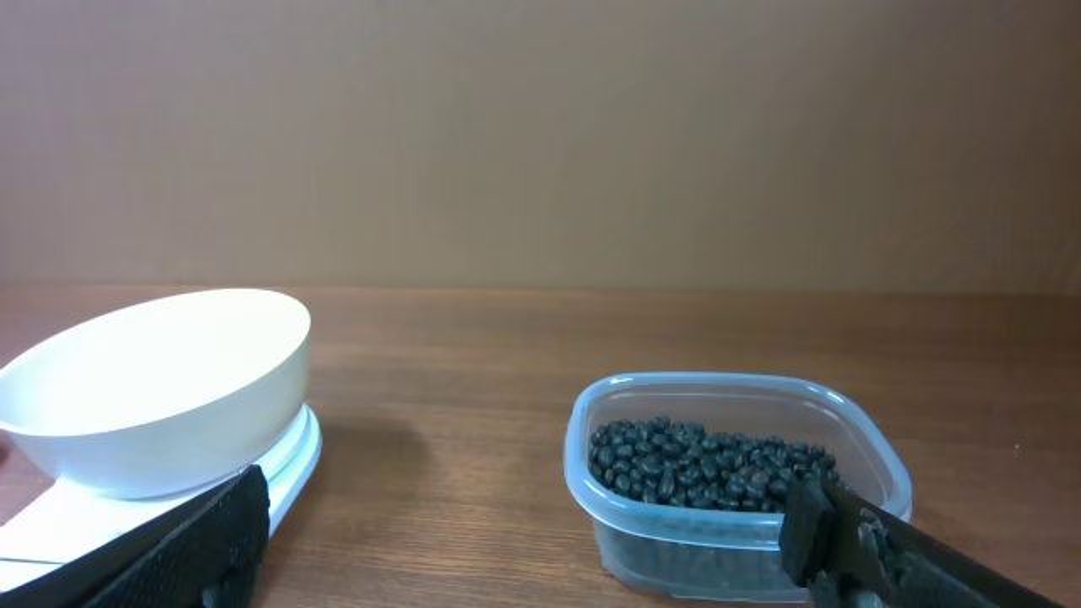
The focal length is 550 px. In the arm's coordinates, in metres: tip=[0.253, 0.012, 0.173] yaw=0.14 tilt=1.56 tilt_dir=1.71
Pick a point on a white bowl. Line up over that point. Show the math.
White bowl: pixel (152, 397)
Spot straight below the gripper: below the picture
Gap right in the picture ≈ -0.270 m
Gap up in the picture ≈ 0.236 m
Picture right, in the arm's axes = (cos(yaw), sin(yaw)) = (cos(0.14), sin(0.14)) = (0.990, 0.140)
Picture up, in the arm's axes = (-sin(yaw), cos(yaw)) = (-0.140, 0.990)
Move = gap right × picture right + gap up × picture up = -0.270 × (0.990, 0.140) + 0.236 × (-0.140, 0.990) = (-0.300, 0.196) m
Goal = tip + move = (0.253, 0.012) + (-0.300, 0.196) = (-0.047, 0.208) m
Distance to move = √((-0.300)² + 0.196²) = 0.358 m
Lined up before moving (within 0.02 m)? 0.358 ≥ 0.02, so no
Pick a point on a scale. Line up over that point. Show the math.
Scale: pixel (73, 521)
Spot straight below the gripper: below the picture
Gap right in the picture ≈ -0.273 m
Gap up in the picture ≈ 0.156 m
Picture right, in the arm's axes = (cos(yaw), sin(yaw)) = (cos(0.14), sin(0.14)) = (0.990, 0.140)
Picture up, in the arm's axes = (-sin(yaw), cos(yaw)) = (-0.140, 0.990)
Move = gap right × picture right + gap up × picture up = -0.273 × (0.990, 0.140) + 0.156 × (-0.140, 0.990) = (-0.292, 0.116) m
Goal = tip + move = (0.253, 0.012) + (-0.292, 0.116) = (-0.039, 0.128) m
Distance to move = √((-0.292)² + 0.116²) = 0.314 m
Lined up before moving (within 0.02 m)? 0.314 ≥ 0.02, so no
